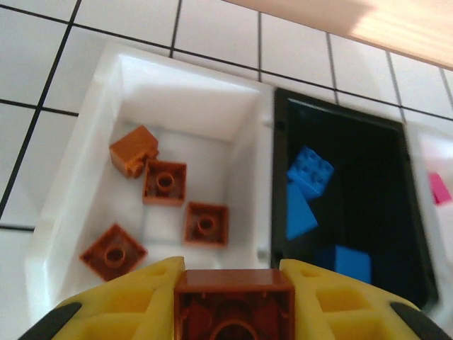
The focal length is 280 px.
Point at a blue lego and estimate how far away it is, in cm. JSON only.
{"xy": [310, 171], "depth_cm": 23.4}
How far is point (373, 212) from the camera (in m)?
0.237
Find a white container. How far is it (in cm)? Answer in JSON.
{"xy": [209, 117], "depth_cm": 23.2}
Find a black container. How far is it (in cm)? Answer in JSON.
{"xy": [367, 212], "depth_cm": 24.4}
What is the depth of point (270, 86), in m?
0.209
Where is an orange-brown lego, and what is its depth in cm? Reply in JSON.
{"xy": [245, 304], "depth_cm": 7.5}
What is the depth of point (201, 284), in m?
0.074
